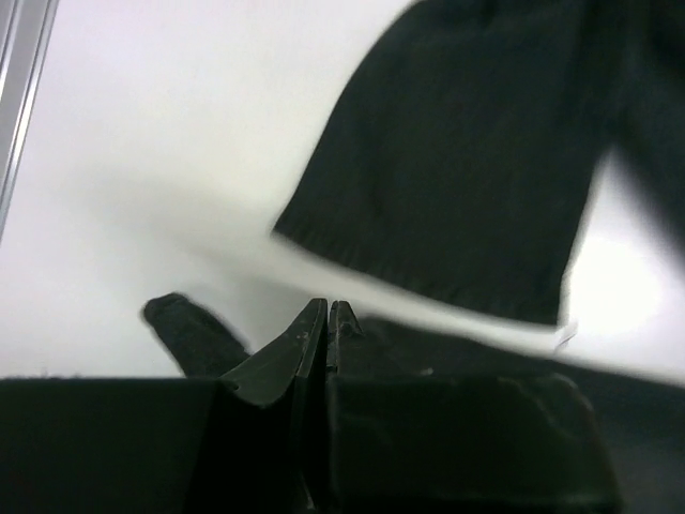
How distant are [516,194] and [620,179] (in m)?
0.074

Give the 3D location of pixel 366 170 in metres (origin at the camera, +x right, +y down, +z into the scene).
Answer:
(0.019, -0.064, 0.311)

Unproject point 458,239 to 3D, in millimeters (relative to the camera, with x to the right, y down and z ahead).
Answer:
(86, -13, 304)

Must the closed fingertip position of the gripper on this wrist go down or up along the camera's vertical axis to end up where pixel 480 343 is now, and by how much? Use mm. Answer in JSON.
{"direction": "down", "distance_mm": 48}

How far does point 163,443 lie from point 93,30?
0.401 metres

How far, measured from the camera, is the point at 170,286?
0.324 metres

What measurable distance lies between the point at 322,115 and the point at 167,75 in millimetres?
127

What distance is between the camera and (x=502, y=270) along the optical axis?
0.983 feet

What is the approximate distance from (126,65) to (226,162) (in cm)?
11.3

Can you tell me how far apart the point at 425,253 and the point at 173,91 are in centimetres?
23.1

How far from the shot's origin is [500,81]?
29.9 centimetres

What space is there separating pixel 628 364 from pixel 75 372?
0.419 m

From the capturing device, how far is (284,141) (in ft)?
1.046

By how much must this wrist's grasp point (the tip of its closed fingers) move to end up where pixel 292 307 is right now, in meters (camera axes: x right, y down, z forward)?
(-0.030, 0.022, 0.167)

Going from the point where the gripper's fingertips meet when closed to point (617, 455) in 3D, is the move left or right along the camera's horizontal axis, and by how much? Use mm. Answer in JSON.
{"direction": "right", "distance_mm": 26}

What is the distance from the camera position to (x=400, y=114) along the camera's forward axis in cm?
30.8

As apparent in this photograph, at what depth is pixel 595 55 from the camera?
288mm

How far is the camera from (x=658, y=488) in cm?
28.1

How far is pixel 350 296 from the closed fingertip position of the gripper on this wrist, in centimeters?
16.5

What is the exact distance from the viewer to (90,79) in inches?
13.10

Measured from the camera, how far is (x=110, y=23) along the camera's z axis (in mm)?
332

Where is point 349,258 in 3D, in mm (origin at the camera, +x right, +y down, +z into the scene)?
(7, 1, 312)
